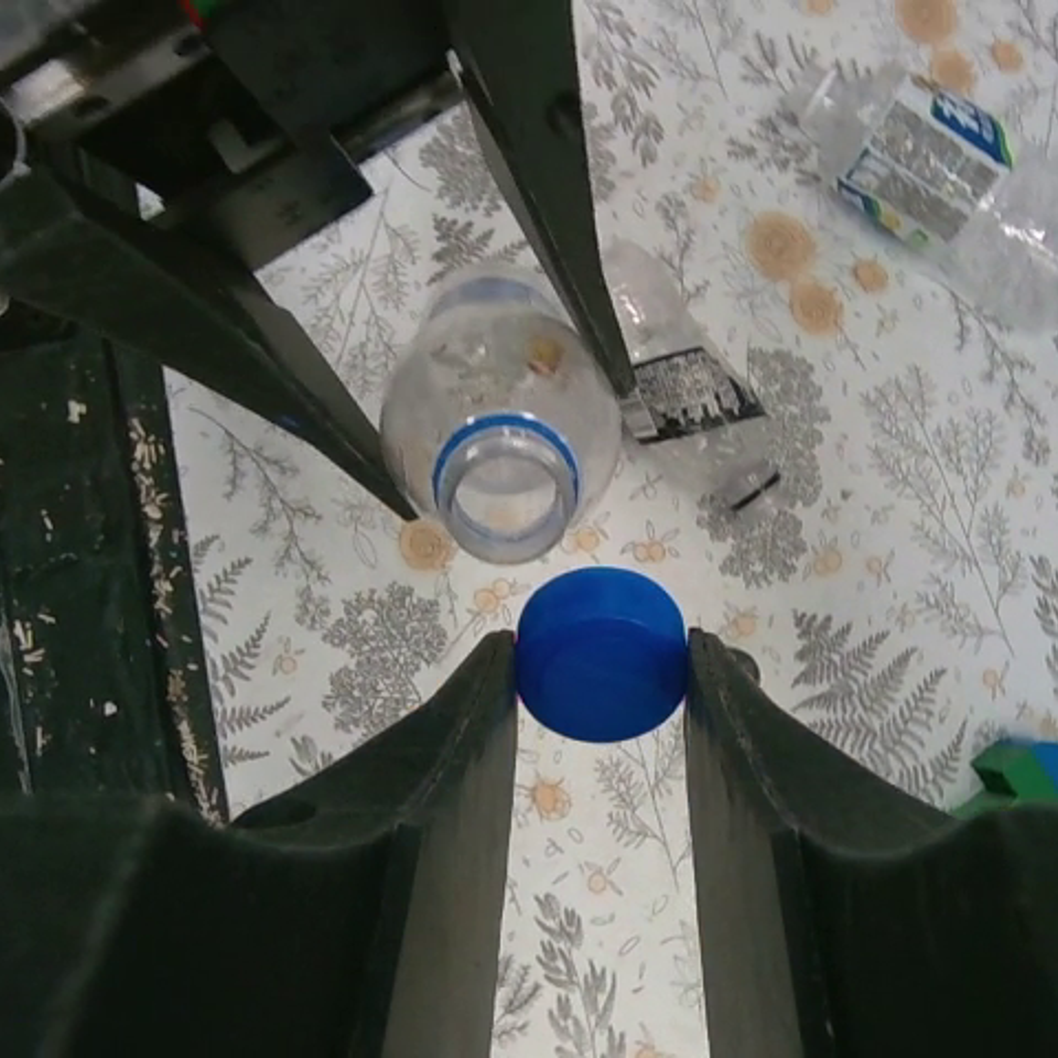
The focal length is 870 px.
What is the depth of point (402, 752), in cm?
9.1
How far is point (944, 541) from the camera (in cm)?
47.6
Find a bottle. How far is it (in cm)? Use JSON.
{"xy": [503, 424], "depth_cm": 17.9}
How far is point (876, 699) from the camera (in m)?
0.460
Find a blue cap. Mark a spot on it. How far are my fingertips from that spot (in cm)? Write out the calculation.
Where the fingertips would meet: at (605, 650), depth ≈ 14.9 cm
Blue cap: at (600, 640), depth ≈ 13.9 cm
Ahead = object depth - fingertip depth = 13.9 - 14.9 = -1.0 cm
Right of the fingertips ≈ -0.1 cm
Down from the fingertips ≈ -0.3 cm
Total distance = √(ahead² + right² + down²) = √((-1.0)² + (-0.1)² + (-0.3)²) = 1.0 cm
